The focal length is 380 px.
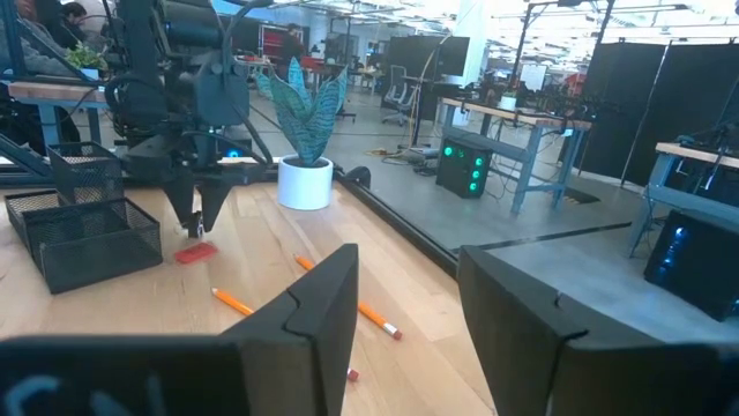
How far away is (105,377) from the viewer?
0.035 m

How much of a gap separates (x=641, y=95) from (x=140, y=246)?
5059mm

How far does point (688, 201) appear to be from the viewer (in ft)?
8.557

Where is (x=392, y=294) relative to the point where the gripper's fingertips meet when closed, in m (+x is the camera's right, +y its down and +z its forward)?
(0.016, 0.084, 0.343)

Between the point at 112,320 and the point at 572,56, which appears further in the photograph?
the point at 572,56

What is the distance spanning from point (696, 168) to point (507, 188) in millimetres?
1582

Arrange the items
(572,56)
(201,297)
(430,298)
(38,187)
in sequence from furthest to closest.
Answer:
1. (572,56)
2. (38,187)
3. (430,298)
4. (201,297)

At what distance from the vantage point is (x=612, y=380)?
0.048 meters

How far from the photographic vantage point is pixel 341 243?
558mm

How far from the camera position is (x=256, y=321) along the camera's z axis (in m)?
0.066

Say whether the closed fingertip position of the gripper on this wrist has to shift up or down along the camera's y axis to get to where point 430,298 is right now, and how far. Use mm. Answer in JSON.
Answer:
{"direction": "down", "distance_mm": 90}

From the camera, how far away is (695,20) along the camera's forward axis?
12.461 feet

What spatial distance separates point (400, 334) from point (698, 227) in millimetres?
3077

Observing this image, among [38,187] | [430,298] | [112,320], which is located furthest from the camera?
[38,187]

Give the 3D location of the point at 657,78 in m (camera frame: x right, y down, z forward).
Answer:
(3.057, -1.378, 3.958)

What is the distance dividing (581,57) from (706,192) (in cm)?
229.0

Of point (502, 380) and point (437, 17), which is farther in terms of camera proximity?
point (437, 17)

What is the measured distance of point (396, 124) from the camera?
15.862 feet

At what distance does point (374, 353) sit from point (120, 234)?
11.83 inches

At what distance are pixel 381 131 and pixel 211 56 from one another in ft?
14.545

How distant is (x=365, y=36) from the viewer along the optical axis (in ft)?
15.062

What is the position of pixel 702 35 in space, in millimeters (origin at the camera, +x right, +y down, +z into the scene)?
(3392, -1757, 3808)

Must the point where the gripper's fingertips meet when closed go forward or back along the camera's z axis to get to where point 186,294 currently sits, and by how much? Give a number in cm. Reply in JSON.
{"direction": "forward", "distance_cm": 29.1}

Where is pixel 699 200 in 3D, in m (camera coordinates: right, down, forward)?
(2.259, -0.051, 2.556)

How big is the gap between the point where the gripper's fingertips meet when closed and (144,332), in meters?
0.329

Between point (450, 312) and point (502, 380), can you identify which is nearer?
point (502, 380)

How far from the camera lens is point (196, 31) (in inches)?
16.34
